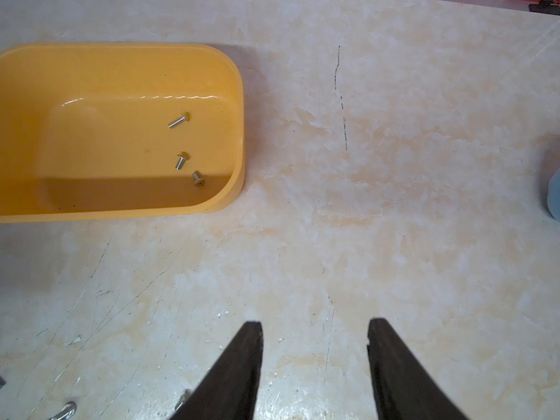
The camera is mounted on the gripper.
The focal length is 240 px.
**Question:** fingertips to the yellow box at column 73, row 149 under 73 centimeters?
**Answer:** Yes

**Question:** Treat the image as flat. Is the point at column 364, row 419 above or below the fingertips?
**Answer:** Below

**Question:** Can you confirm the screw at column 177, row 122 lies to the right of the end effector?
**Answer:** No

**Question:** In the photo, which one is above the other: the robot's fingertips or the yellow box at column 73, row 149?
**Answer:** The yellow box at column 73, row 149

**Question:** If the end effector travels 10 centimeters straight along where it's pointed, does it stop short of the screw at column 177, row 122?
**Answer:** Yes

